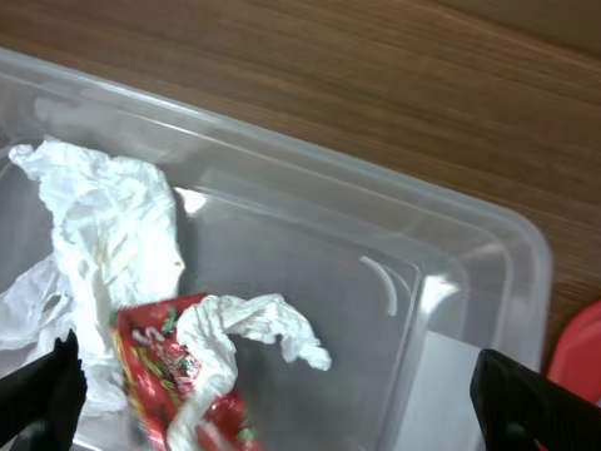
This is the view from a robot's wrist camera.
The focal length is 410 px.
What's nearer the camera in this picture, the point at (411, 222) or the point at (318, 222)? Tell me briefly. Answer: It's the point at (411, 222).
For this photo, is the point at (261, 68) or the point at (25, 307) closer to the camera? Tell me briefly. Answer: Looks like the point at (25, 307).
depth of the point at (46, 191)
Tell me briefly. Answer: Looks like 22.3 centimeters.
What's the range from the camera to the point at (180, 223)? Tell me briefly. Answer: 24.3 centimeters from the camera.
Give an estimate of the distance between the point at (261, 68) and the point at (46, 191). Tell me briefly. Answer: Just about 15.2 centimeters.
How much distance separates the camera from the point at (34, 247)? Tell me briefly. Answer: About 23.6 centimeters.
